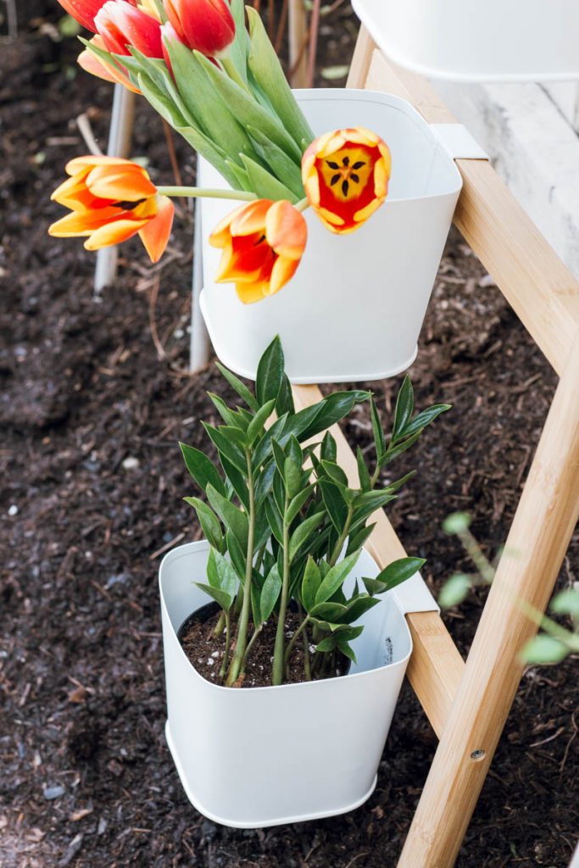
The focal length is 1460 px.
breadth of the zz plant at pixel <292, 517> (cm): 15.4
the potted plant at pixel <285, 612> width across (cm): 15.5
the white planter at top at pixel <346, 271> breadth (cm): 16.1
